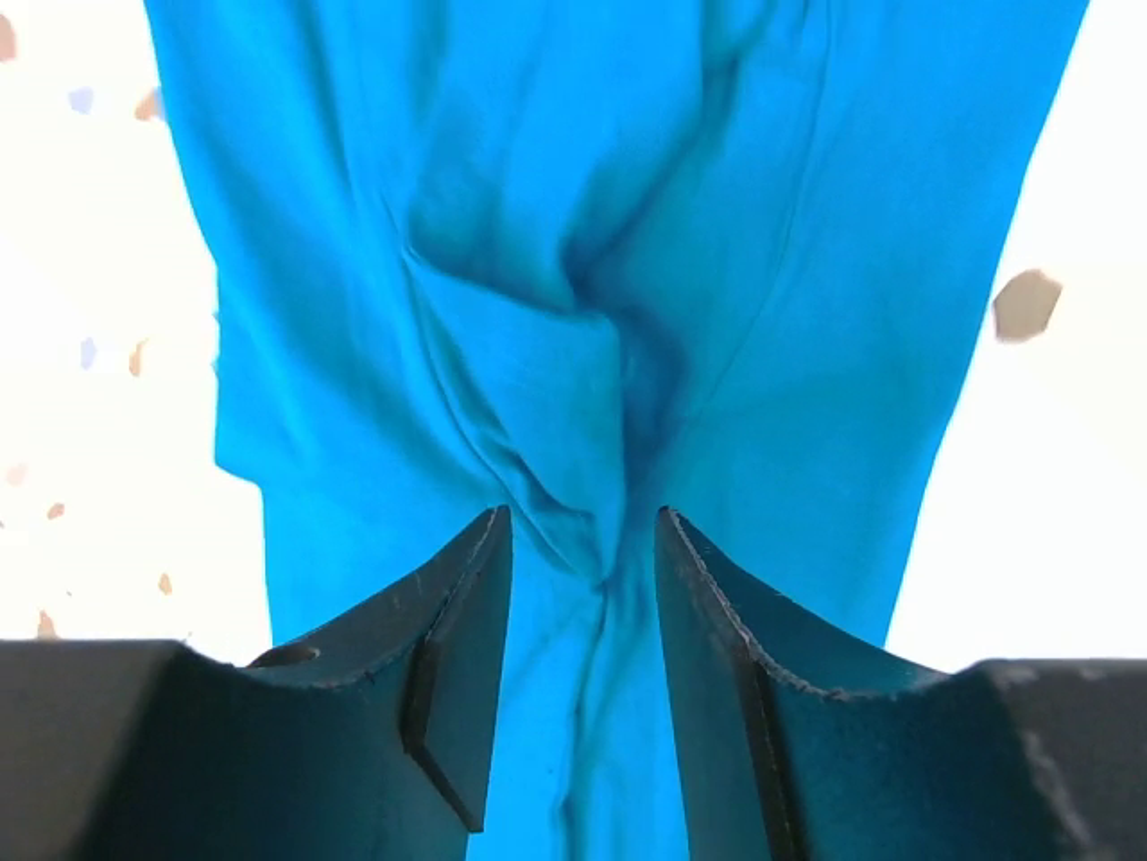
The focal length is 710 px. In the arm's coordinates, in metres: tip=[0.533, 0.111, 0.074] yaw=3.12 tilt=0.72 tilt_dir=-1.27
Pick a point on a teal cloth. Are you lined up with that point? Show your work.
Teal cloth: at (586, 264)
Going straight down, the gripper lands at: (624, 479)
Error right in the image ~ -0.011 m
Error up in the image ~ 0.056 m
Image right, in the arm's axes = (cos(yaw), sin(yaw)) = (cos(3.12), sin(3.12)) = (-1.000, 0.022)
Image up, in the arm's axes = (-sin(yaw), cos(yaw)) = (-0.022, -1.000)
Move = error right * image right + error up * image up = -0.011 * (-1.000, 0.022) + 0.056 * (-0.022, -1.000) = (0.010, -0.056) m
Target = tip + move = (0.533, 0.111) + (0.010, -0.056) = (0.543, 0.055) m
Distance to move = sqrt(0.010**2 + (-0.056)**2) = 0.057 m
Lined up (within 0.02 m)? 0.057 >= 0.02, so no
